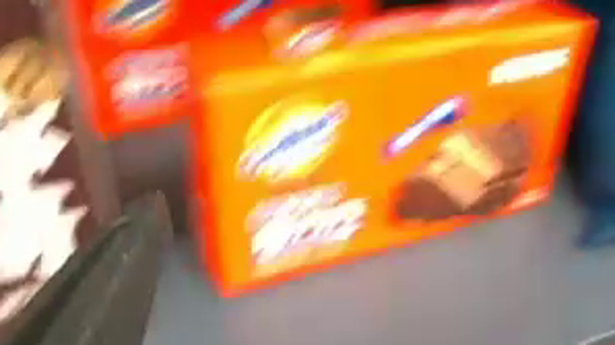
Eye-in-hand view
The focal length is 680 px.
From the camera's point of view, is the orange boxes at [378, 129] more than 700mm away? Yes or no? no
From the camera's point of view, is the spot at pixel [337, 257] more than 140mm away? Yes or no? yes
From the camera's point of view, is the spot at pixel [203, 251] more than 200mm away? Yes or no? yes
